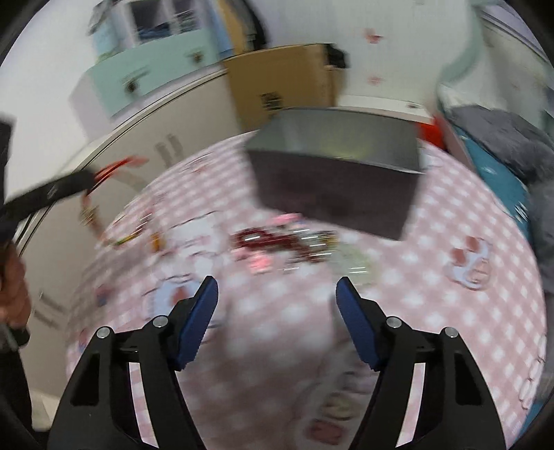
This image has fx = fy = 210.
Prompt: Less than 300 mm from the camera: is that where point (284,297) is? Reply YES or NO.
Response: YES

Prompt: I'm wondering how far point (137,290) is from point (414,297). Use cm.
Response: 23.8 cm

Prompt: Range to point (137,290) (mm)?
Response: 170 mm

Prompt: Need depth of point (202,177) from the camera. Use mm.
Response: 272 mm

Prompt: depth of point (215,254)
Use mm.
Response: 184 mm

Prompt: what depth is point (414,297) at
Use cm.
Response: 12.3 cm

